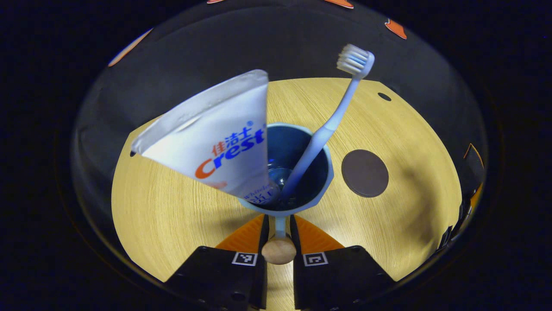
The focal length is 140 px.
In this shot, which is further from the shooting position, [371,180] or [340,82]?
[340,82]

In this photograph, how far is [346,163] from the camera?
22.1 centimetres

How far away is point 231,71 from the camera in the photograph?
12.13 inches

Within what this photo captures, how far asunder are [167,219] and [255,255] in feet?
0.845

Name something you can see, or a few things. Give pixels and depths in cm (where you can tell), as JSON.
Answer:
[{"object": "pale blue cup", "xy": [321, 189]}, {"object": "dark round coaster", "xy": [365, 173], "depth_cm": 20.8}, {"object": "wooden desktop", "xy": [172, 207]}, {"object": "wooden knob", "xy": [279, 252], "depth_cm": 6.9}, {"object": "light blue toothbrush", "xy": [327, 129]}, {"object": "white toothpaste tube", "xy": [224, 147]}]

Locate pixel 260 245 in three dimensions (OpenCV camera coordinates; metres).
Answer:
(-0.011, 0.069, 0.079)

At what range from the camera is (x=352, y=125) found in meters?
0.269

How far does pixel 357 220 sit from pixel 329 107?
28.4 centimetres

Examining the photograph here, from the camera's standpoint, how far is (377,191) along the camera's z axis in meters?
0.188

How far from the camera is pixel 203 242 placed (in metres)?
0.168

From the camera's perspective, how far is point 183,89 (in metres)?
0.303

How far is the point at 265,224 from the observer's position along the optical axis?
0.112 m

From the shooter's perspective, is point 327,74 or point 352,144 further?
point 327,74

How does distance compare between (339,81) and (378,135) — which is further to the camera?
(339,81)

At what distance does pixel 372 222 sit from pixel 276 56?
0.492 metres

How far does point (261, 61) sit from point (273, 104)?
0.172 metres

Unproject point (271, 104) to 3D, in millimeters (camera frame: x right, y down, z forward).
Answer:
(-10, -149, 313)

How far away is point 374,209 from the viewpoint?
0.171m
